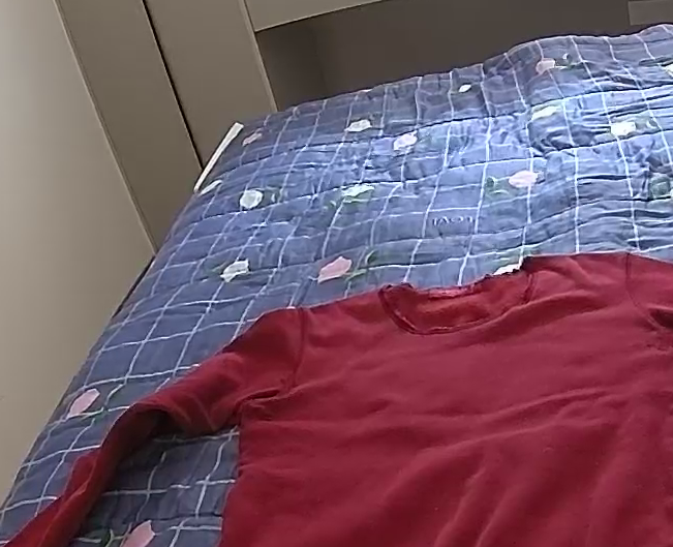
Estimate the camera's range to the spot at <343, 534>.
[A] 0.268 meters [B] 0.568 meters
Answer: B
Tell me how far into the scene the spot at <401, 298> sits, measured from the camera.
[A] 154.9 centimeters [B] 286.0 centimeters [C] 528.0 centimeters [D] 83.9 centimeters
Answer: D
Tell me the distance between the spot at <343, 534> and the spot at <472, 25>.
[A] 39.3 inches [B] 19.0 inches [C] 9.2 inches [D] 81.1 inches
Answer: D
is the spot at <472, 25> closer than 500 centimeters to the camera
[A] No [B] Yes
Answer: B
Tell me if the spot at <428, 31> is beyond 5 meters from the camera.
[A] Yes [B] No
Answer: B
